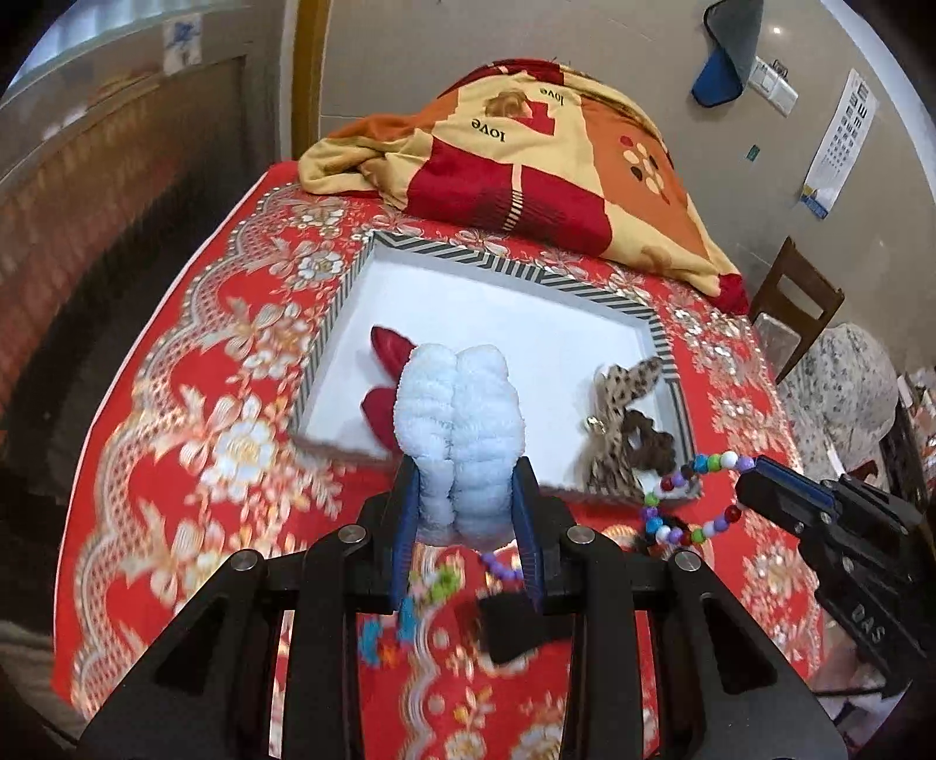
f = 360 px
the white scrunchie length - 66 millimetres.
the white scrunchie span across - 43 millimetres.
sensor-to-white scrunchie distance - 121 millimetres.
